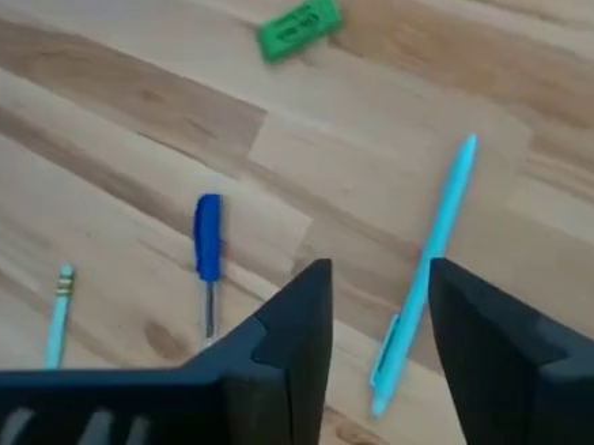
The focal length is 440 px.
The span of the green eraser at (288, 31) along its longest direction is 49 millimeters.
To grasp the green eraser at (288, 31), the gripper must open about 20 millimeters.
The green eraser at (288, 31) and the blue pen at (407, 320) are 168 millimeters apart.
